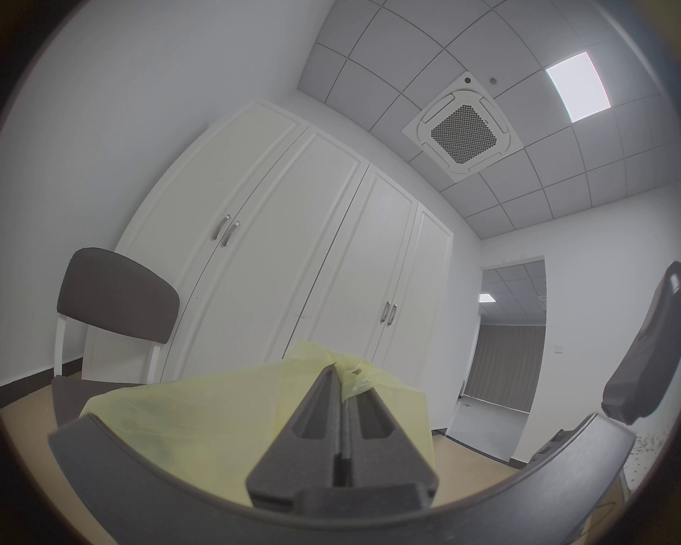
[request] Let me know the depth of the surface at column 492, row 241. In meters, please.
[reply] 2.34 m
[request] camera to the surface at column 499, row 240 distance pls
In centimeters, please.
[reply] 221 cm
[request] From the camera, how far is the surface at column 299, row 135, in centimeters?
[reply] 80 cm
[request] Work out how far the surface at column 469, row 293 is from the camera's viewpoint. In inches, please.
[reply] 85 in
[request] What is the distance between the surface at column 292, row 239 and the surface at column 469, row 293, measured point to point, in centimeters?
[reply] 245 cm
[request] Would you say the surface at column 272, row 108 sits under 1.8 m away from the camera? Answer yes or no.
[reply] Yes
